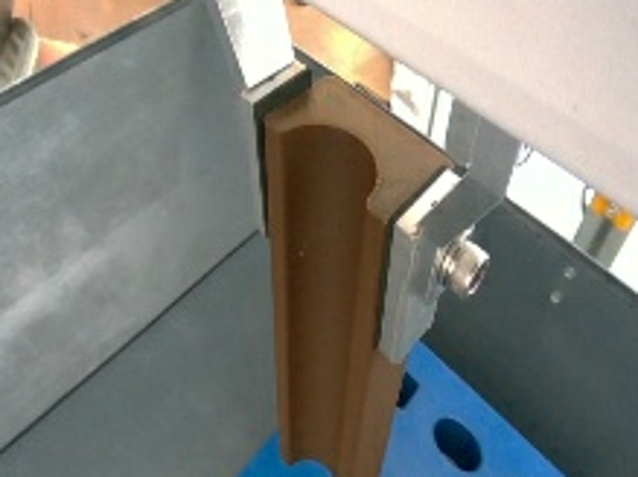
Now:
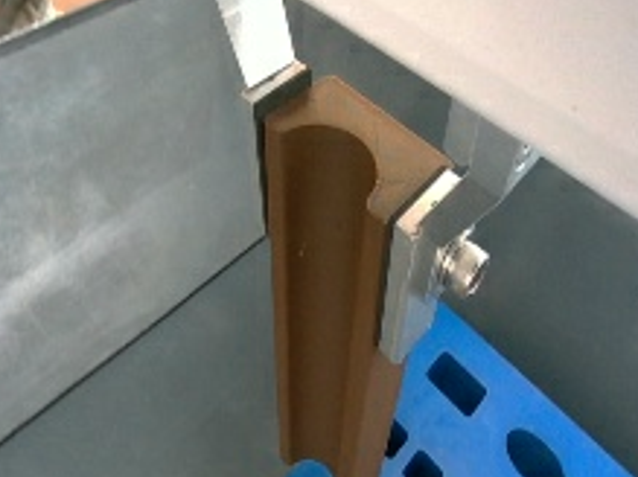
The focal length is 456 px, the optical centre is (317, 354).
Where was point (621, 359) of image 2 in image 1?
[535, 353]
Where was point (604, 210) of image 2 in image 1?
[513, 226]
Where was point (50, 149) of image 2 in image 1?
[35, 191]
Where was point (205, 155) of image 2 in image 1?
[175, 184]
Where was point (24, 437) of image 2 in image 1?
[22, 444]
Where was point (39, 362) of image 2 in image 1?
[32, 378]
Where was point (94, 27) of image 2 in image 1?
[70, 78]
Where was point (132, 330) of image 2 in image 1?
[114, 344]
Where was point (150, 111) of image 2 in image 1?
[123, 149]
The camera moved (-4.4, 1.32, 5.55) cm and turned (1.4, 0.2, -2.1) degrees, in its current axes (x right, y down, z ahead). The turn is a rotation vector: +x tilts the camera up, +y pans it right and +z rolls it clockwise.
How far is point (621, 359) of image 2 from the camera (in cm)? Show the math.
In image 1: (535, 353)
Lens distortion: small
Corrected for the turn = (535, 353) rotated by (-1.4, -0.2, 2.1) degrees = (533, 372)
Shift in x = 533 - 621 = -88 px
Pixels from centre = 533 - 317 = 216 px
Depth = (focal length * move right - pixels from centre * move ahead) / shift = (456 * (-4.4) - 216 * 5.55) / (-88) = (-2006.4 - 1198.8) / (-88) = -3205.2 / (-88) = 36.4 cm
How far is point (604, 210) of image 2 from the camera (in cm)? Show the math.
In image 1: (513, 226)
Lens distortion: small, but non-square pixels can throw off triangulation
Depth: about 33.7 cm
